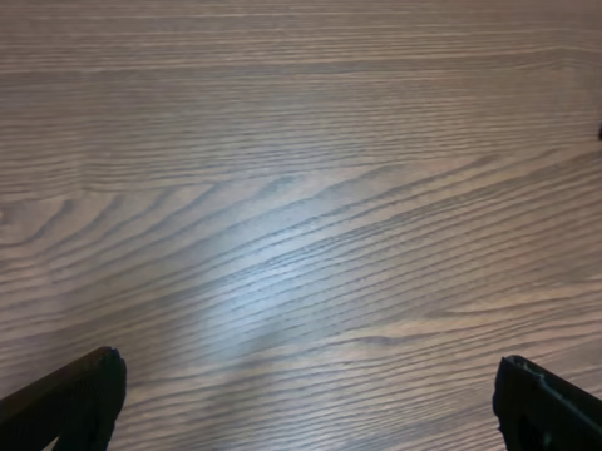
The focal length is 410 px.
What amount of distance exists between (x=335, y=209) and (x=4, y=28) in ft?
0.848

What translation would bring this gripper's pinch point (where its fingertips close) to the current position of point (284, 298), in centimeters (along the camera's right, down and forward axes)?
(-1.3, 1.7, 18.9)

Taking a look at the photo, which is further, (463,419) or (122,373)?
(463,419)

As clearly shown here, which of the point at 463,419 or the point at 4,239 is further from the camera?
the point at 463,419

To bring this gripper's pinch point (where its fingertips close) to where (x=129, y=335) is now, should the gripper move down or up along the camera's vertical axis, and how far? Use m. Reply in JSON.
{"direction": "down", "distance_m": 0.035}

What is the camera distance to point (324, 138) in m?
0.317

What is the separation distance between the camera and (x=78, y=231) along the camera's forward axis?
0.862 ft

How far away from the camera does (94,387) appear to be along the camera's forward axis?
8.4 centimetres

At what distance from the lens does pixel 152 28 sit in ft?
0.994

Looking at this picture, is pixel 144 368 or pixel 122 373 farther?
pixel 144 368

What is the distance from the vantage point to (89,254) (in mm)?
262

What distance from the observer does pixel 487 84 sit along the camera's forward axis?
366 mm

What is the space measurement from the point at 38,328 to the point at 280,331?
0.147 meters

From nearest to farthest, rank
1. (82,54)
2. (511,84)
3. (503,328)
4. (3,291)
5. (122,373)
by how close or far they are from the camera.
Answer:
(122,373)
(3,291)
(82,54)
(503,328)
(511,84)

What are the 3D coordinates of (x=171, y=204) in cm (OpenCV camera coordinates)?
(-8.8, -1.4, 28.0)

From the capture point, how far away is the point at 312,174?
0.308 meters

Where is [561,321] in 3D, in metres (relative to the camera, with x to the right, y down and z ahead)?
(0.219, 0.081, 0.333)

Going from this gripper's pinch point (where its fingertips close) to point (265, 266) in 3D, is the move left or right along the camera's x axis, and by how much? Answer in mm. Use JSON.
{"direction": "left", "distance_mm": 27}

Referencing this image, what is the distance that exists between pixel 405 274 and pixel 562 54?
29.1 cm

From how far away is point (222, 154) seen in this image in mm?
296

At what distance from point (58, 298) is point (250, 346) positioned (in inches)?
4.81

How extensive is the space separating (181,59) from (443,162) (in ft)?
0.728

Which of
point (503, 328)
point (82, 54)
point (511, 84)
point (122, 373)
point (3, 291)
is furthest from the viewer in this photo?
point (511, 84)

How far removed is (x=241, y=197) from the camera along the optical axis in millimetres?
292

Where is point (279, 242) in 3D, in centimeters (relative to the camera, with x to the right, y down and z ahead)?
(-1.5, 1.2, 29.2)

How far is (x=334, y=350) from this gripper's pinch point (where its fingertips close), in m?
0.198

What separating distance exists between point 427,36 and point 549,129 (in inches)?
5.70
